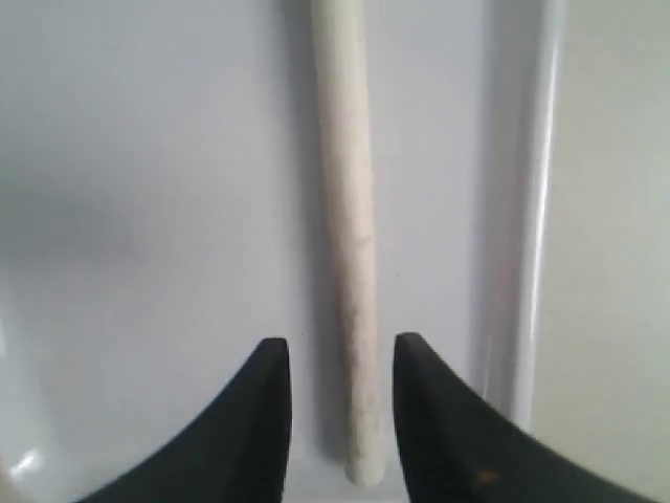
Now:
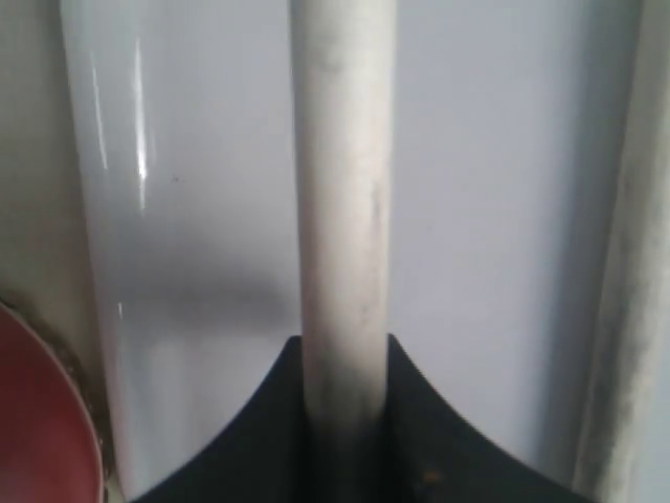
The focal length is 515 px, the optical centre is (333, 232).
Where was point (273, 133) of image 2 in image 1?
[92, 165]
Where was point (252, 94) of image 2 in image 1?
[71, 135]
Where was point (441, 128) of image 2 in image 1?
[224, 156]
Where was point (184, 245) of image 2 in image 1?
[28, 260]
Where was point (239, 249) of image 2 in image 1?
[75, 260]
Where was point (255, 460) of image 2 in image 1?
on the gripper
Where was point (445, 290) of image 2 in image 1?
[247, 282]
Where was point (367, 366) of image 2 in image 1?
moved
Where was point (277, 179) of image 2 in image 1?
[100, 201]
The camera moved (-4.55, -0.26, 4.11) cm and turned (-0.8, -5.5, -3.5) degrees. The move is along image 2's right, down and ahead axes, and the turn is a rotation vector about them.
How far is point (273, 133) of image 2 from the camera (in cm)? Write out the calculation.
In image 1: (92, 165)
Lens distortion: small
Corrected for the turn = (92, 165) rotated by (0.8, 5.5, 3.5) degrees = (154, 148)
Parallax in x = 154 − 273 = -119 px
Pixels from centre = 154 − 333 = -179 px
Depth = (focal length × move right − pixels from centre × move ahead) / parallax = (515 × (-4.55) − (-179) × 4.11) / (-119) = (-2343.25 − (-735.69)) / (-119) = -1607.56 / (-119) = 13.5 cm
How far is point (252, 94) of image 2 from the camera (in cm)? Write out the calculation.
In image 1: (71, 135)
Lens distortion: small
Corrected for the turn = (71, 135) rotated by (0.8, 5.5, 3.5) degrees = (136, 118)
Parallax in x = 136 − 252 = -116 px
Pixels from centre = 136 − 333 = -197 px
Depth = (focal length × move right − pixels from centre × move ahead) / parallax = (515 × (-4.55) − (-197) × 4.11) / (-116) = (-2343.25 − (-809.67)) / (-116) = -1533.58 / (-116) = 13.2 cm
